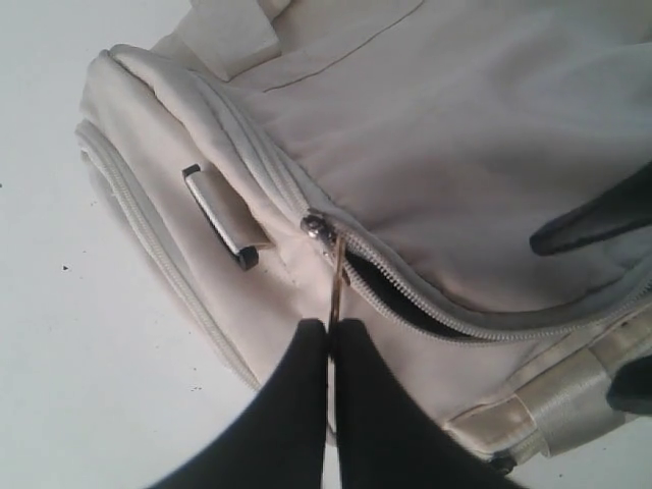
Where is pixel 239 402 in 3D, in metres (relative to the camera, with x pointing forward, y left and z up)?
(0.420, 0.071, -0.151)

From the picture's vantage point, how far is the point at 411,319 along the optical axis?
195 millimetres

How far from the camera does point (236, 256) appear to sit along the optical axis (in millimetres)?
226

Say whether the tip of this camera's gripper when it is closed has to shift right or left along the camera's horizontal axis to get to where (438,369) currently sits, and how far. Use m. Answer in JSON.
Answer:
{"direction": "right", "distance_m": 0.047}

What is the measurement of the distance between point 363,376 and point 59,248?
45.1 cm

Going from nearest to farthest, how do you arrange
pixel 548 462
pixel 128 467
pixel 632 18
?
pixel 632 18, pixel 548 462, pixel 128 467

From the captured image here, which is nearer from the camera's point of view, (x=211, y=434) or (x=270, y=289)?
(x=270, y=289)

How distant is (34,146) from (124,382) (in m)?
0.24

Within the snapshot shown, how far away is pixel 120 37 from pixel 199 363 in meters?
0.30

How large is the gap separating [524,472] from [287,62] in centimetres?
32.7

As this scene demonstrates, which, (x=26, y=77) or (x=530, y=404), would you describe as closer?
(x=530, y=404)

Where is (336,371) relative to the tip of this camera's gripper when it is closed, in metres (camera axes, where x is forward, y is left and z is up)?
(-0.024, 0.000, 0.003)

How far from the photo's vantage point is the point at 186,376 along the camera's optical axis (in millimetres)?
431

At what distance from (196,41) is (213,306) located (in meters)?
0.18

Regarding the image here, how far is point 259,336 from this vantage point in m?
0.23

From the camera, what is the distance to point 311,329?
4.26 inches

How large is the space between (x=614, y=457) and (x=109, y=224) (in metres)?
0.44

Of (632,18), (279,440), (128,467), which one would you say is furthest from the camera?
(128,467)

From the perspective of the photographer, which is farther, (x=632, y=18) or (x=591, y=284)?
(x=632, y=18)

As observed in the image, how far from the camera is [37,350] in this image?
460 millimetres

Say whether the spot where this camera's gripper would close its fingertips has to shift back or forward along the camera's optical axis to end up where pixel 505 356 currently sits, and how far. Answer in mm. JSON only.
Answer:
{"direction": "forward", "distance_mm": 96}

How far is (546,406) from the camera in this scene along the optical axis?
0.23 metres

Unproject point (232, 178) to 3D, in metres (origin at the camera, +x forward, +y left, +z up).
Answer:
(0.226, 0.042, 0.020)

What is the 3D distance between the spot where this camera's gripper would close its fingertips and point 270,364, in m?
0.11

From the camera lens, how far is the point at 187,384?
16.94 inches

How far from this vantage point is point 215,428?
423 millimetres

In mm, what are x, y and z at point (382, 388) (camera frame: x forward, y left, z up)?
(85, -10, -28)
